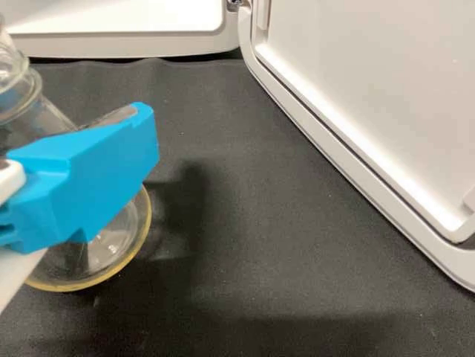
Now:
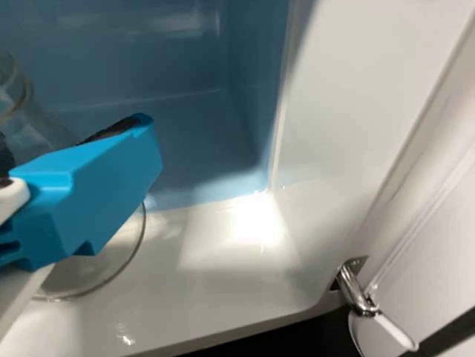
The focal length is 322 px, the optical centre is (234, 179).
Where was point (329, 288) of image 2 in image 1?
[226, 7]
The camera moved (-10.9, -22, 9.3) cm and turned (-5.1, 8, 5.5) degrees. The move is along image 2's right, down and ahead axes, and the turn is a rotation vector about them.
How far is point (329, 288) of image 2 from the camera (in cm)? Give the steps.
In image 1: (226, 7)
Lens distortion: small
Corrected for the turn = (226, 7) rotated by (5.1, -8, -5.5) degrees = (160, -31)
Shift in y = -31 - 288 = -319 px
Pixels from centre = -31 - 179 = -210 px
Depth = (focal length * move down - pixels from centre * move ahead) / shift = (322 * (-22) - (-210) * 9.3) / (-319) = (-7084 - (-1953)) / (-319) = -5131 / (-319) = 16.1 cm
